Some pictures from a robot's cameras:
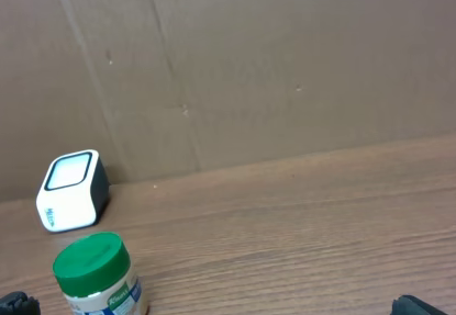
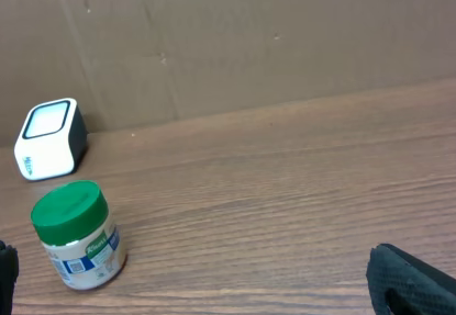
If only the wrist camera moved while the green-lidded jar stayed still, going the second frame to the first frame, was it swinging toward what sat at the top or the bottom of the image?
the top
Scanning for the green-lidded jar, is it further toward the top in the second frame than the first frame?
yes
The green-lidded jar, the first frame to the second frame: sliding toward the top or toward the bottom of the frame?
toward the top
